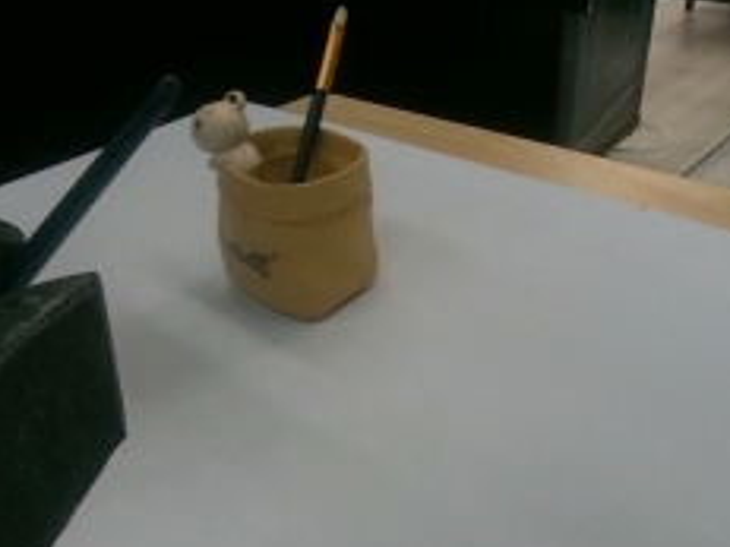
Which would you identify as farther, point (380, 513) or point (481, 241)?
point (481, 241)

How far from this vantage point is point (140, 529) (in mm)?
254

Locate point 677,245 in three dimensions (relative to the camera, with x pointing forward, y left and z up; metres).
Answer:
(0.386, -0.181, 0.017)

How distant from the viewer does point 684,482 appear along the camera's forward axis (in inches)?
9.72

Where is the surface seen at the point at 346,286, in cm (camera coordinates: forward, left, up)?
(35.4, 0.9, -0.7)

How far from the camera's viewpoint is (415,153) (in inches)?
20.65

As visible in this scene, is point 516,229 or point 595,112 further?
point 595,112

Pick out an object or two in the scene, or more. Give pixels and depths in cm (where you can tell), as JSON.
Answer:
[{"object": "held pencil", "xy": [93, 178]}, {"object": "pot", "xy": [298, 222], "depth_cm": 32.3}]

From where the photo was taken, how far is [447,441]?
277 millimetres

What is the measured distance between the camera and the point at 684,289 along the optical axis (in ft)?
1.148

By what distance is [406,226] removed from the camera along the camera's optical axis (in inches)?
17.00

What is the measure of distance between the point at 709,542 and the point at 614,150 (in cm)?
214.6

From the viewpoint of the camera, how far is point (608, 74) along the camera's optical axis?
73.53 inches

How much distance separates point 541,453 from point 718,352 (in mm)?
108

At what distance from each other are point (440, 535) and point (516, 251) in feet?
0.658

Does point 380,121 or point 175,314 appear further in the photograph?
point 380,121

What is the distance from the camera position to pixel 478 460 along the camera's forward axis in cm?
26.6

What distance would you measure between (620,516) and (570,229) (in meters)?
0.212
